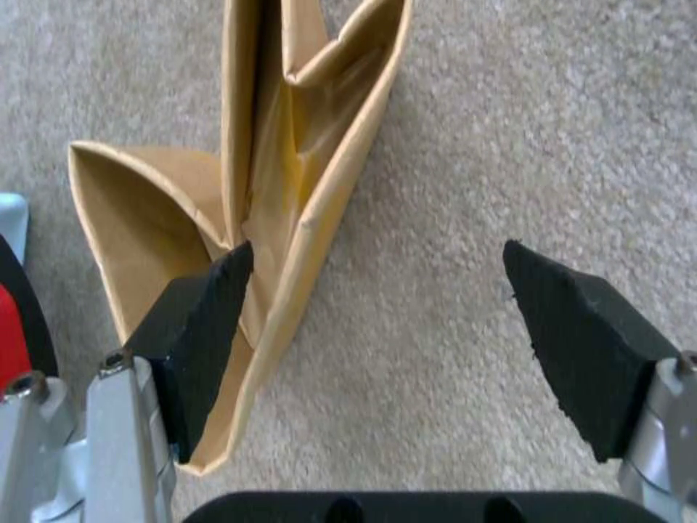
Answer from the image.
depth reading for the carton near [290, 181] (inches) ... 5.8
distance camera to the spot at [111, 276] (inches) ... 4.7
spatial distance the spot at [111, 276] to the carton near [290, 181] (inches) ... 2.7
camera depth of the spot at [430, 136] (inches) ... 6.2
